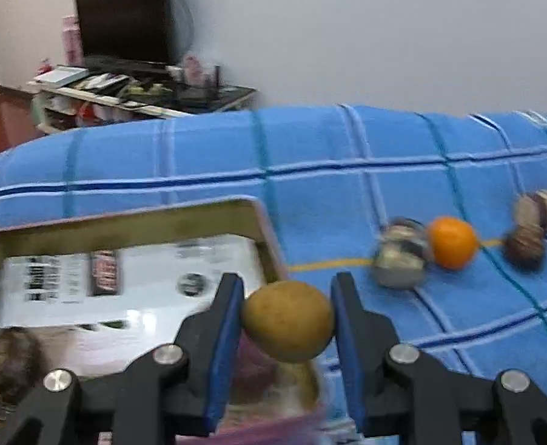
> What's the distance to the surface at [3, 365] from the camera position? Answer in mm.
roughly 150 mm
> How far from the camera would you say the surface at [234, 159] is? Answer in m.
roughly 0.285 m
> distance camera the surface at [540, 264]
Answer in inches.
roughly 9.2 in
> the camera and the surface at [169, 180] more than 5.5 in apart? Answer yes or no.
yes
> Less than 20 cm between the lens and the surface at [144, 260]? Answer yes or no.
no
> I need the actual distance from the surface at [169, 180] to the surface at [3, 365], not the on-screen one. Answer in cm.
roughly 18.0 cm
